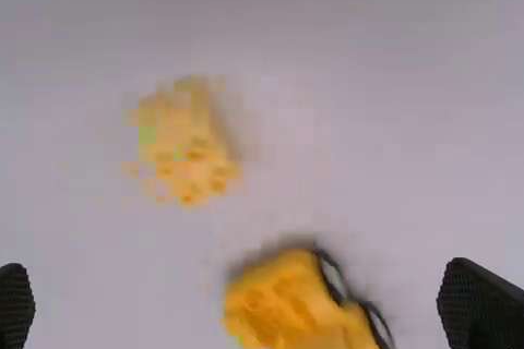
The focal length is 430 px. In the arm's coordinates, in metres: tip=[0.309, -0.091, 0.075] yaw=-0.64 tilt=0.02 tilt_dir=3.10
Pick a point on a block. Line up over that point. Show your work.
Block: at (188, 143)
Where the gripper would land: (240, 100)
Gap right in the image ≈ -0.022 m
Gap up in the image ≈ -0.013 m
Image right, in the arm's axes = (cos(yaw), sin(yaw)) = (cos(-0.64), sin(-0.64)) = (0.802, -0.597)
Image up, in the arm's axes = (-sin(yaw), cos(yaw)) = (0.597, 0.802)
Move = gap right × image right + gap up × image up = -0.022 × (0.802, -0.597) + (-0.013) × (0.597, 0.802) = (-0.025, 0.003) m
Target = tip + move = (0.309, -0.091) + (-0.025, 0.003) = (0.284, -0.088) m
Length of the move = √((-0.025)² + 0.003²) = 0.025 m
Already lined up (within 0.02 m)? 0.025 ≥ 0.02, so no
